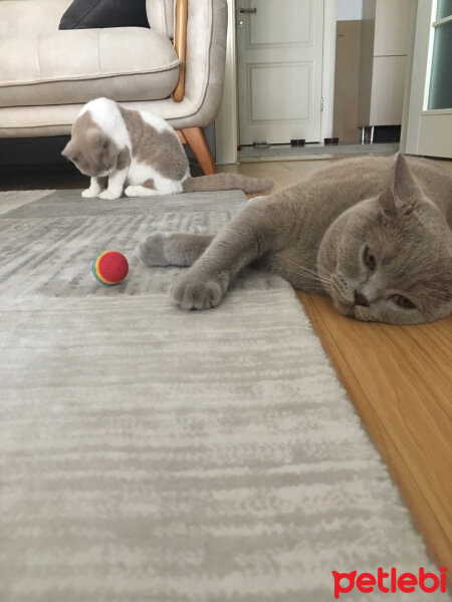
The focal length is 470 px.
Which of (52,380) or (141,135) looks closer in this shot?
(52,380)

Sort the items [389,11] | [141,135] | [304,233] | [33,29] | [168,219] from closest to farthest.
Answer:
[304,233], [168,219], [141,135], [33,29], [389,11]

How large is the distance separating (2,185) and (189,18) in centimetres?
139

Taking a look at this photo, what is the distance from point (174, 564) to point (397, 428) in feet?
0.92

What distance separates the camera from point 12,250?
1203mm

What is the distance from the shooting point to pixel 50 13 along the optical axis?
115 inches

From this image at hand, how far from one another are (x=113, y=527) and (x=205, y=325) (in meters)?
0.38

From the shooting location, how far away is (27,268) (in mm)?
1027

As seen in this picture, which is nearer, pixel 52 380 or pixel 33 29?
pixel 52 380

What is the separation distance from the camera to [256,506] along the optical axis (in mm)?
391

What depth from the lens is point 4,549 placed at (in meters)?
0.36

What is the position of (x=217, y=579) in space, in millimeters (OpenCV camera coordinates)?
(-6, 198, 330)

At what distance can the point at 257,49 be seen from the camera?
5.12 m

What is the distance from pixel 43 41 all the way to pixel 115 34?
332 mm

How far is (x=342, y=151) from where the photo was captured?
4.37m

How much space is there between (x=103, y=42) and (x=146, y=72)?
0.22m

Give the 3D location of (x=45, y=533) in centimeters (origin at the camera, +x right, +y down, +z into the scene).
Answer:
(-14, 18, 37)

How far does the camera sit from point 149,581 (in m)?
0.33

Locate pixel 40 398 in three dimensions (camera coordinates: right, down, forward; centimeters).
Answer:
(-21, 11, 54)

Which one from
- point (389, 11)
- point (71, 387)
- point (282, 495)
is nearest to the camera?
point (282, 495)

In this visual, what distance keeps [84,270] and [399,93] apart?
5.16 metres

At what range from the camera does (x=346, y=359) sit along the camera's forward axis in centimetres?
66

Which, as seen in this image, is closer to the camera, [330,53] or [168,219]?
[168,219]
